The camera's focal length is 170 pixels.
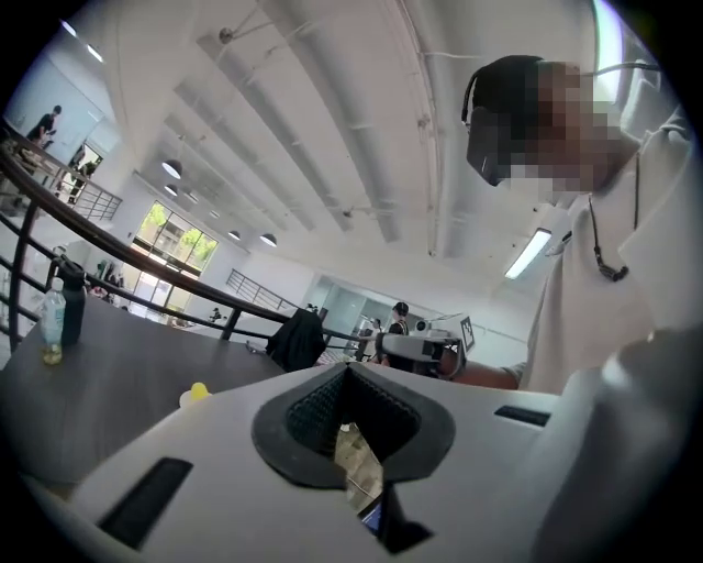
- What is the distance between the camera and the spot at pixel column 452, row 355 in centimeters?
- 23.7 cm.
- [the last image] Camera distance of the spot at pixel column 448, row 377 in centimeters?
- 22.6 cm.
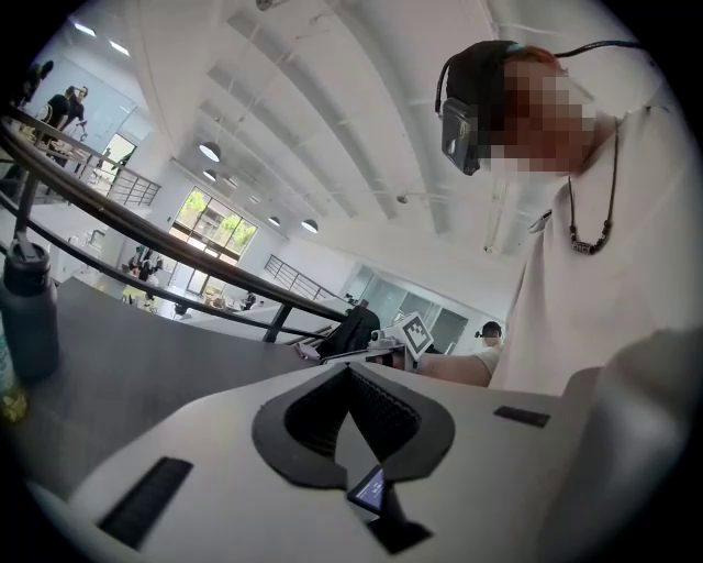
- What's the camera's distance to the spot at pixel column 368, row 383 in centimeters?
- 7.7 cm.
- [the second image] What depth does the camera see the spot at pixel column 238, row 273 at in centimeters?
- 58.4 cm.
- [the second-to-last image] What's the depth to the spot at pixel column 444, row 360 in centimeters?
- 23.4 cm.
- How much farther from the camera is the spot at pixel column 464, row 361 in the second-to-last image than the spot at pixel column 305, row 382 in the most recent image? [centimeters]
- 15.6 cm.
